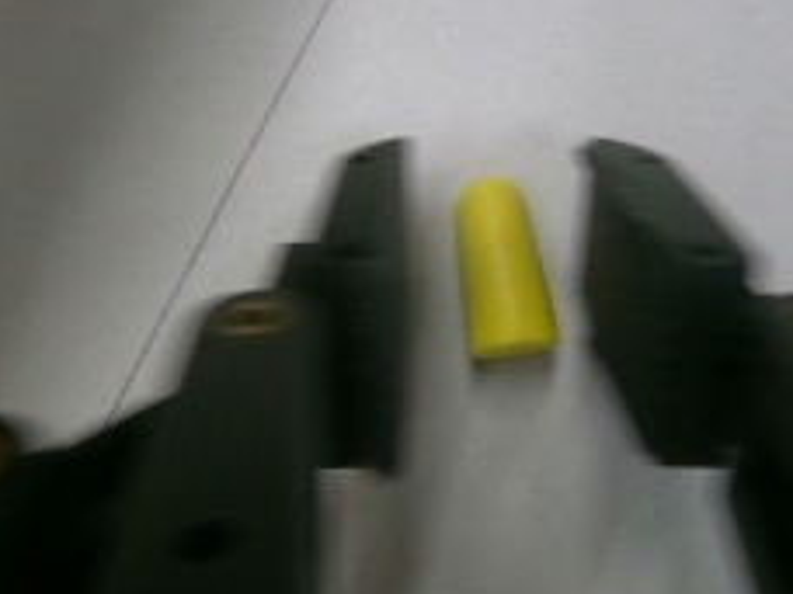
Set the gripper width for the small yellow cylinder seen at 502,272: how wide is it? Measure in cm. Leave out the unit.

1.0

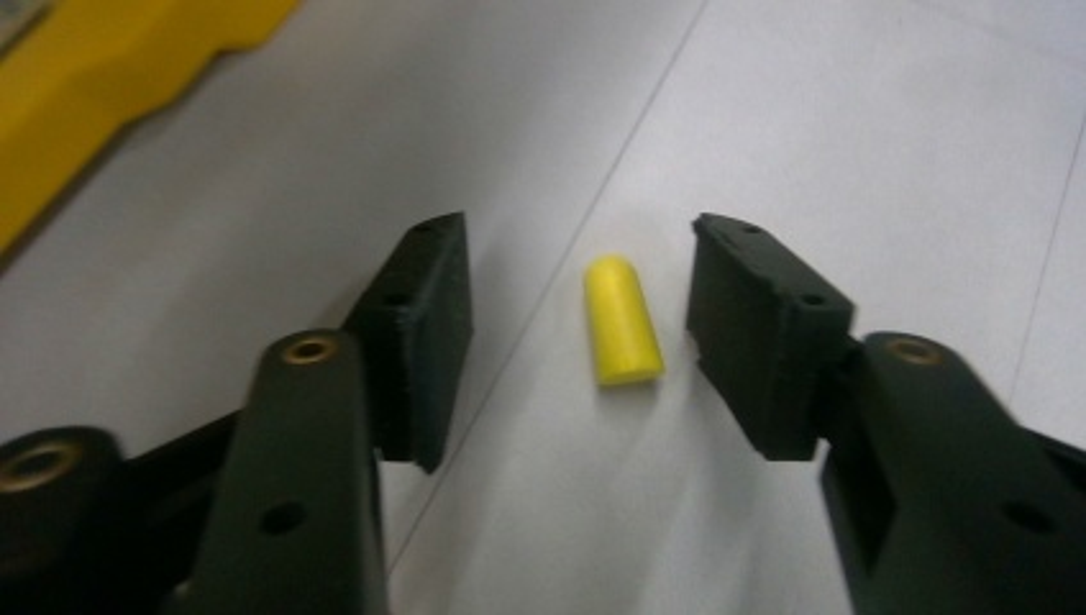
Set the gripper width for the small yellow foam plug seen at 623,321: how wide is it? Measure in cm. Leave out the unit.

1.1

